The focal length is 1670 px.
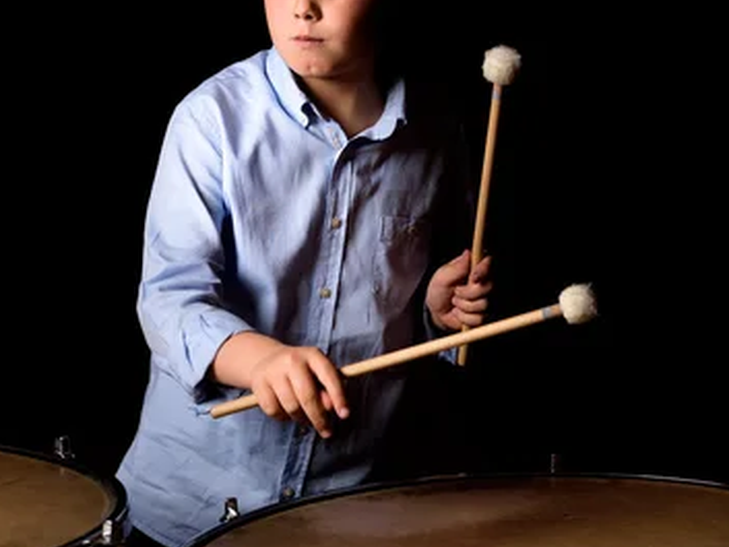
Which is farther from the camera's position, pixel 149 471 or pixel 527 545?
pixel 149 471

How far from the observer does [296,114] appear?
1694mm

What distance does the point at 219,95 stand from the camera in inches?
66.4

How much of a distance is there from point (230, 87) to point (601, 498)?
0.56 meters

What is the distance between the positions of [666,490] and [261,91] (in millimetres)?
561

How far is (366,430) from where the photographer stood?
1733mm

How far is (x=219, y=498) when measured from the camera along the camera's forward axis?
1.70 metres

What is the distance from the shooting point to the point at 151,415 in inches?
69.9

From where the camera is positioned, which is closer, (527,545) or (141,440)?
(527,545)

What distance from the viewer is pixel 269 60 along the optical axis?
1.72 metres

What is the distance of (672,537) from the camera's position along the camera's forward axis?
4.53 feet

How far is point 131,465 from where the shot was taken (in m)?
1.79

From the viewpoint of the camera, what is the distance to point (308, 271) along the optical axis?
1694 millimetres

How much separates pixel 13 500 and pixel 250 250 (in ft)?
1.23

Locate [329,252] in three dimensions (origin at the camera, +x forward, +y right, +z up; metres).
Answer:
(1.70, -0.04, 0.02)

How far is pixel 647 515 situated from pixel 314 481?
0.39 m

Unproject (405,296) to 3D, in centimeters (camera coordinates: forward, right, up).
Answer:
(176, 4, -2)

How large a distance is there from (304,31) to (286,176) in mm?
147

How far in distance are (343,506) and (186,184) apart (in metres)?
0.38

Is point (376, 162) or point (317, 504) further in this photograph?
point (376, 162)

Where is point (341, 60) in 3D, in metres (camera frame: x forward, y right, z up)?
(1.68, -0.02, 0.21)
